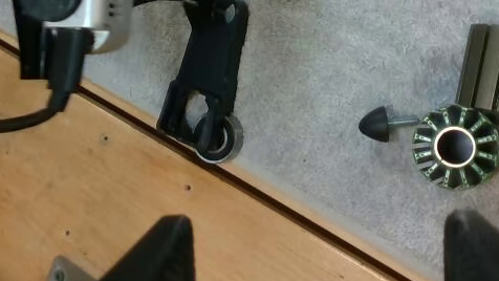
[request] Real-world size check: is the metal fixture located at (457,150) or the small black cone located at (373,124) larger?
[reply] metal fixture
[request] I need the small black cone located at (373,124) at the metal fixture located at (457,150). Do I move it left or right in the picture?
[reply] right
